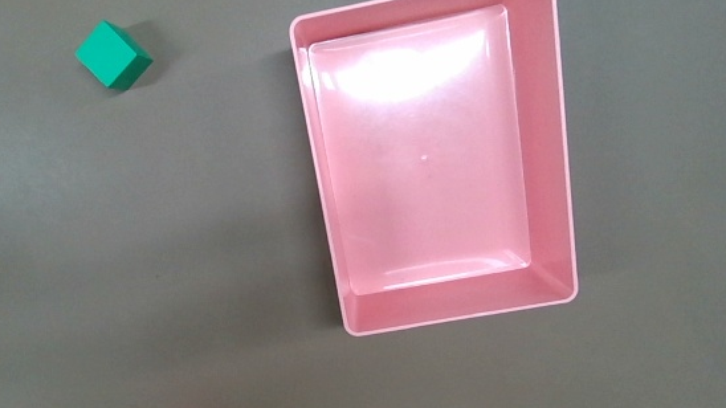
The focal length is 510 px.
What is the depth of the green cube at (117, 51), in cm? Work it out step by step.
Real size ~ 5.6 cm
Opposite edges: (96, 75), (131, 37)
Size in the image = sqrt((131 - 96)**2 + (75 - 37)**2) = 52 px
Depth = focal length * real size / size in the image = 510 * 5.6 / 52 = 54.9 cm
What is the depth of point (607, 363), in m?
0.641
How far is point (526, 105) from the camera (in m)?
0.545
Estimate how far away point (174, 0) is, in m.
0.563
